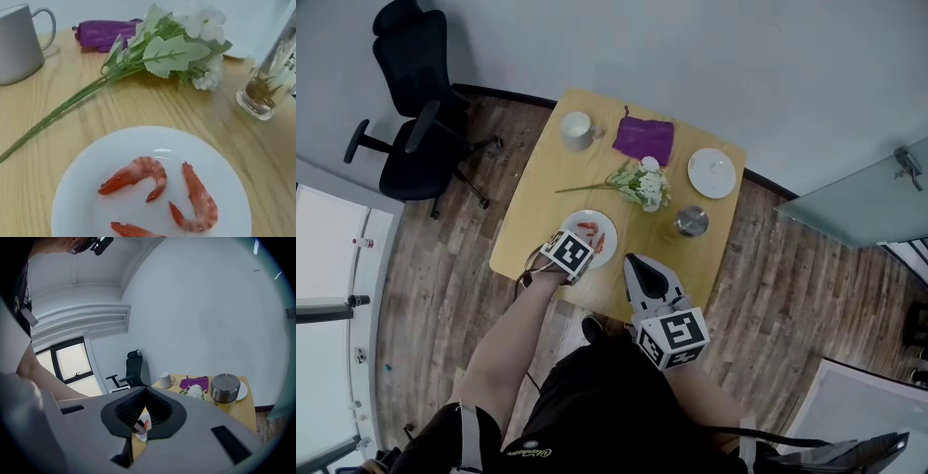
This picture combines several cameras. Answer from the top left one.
Can you tell me which is farther away, the spot at (127, 194) or the spot at (69, 76)?
a) the spot at (127, 194)
b) the spot at (69, 76)
b) the spot at (69, 76)
Can you tell me which is farther away, the white plate near (76, 196) or the spot at (181, 91)?
a) the spot at (181, 91)
b) the white plate near (76, 196)
a) the spot at (181, 91)
Can you tell me which is farther away, the spot at (216, 149) or the spot at (88, 155)?
a) the spot at (216, 149)
b) the spot at (88, 155)
a) the spot at (216, 149)
Can you tell me which is farther away, the spot at (70, 107) or the spot at (252, 164)?
a) the spot at (252, 164)
b) the spot at (70, 107)
b) the spot at (70, 107)
The white plate near (76, 196) from the spot at (70, 107), distance?
a) 11 centimeters
b) 5 centimeters
a) 11 centimeters
I want to know how far the spot at (216, 149) is from the spot at (252, 164).
a) 5 centimeters
b) 3 centimeters
a) 5 centimeters
